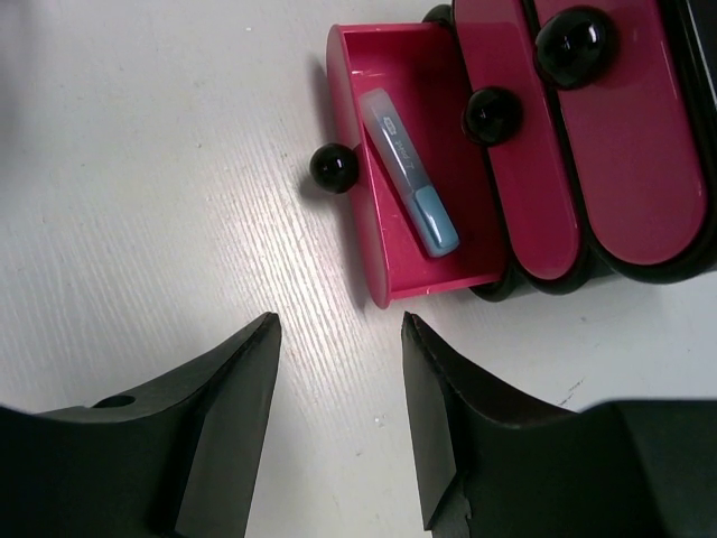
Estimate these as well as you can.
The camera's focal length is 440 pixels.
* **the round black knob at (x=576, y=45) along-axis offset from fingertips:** 9.2cm
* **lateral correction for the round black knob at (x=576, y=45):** Right
